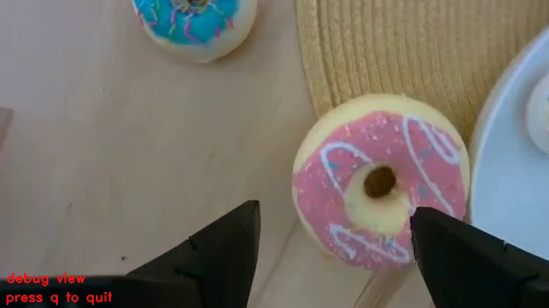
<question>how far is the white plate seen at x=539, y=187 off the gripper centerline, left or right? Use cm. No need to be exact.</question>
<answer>right: 11 cm</answer>
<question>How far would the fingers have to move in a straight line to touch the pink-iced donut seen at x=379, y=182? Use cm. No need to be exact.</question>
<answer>about 5 cm</answer>
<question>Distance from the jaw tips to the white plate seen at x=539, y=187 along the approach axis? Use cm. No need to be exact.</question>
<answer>about 5 cm</answer>
